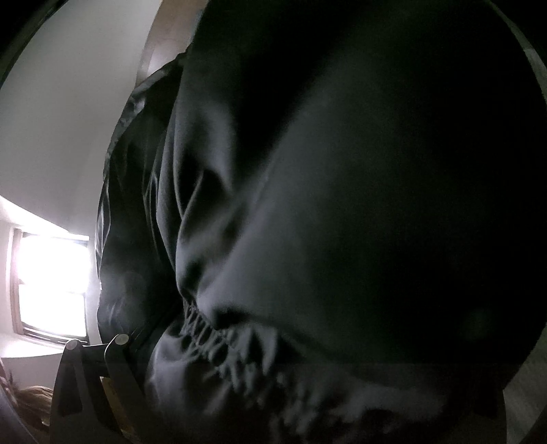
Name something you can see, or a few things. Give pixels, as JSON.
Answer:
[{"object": "gathered elastic hem", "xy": [222, 342]}, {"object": "brown headboard", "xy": [164, 41]}, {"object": "white wall", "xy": [68, 102]}, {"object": "bright window", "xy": [51, 283]}]

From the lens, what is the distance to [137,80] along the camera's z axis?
3.373 feet
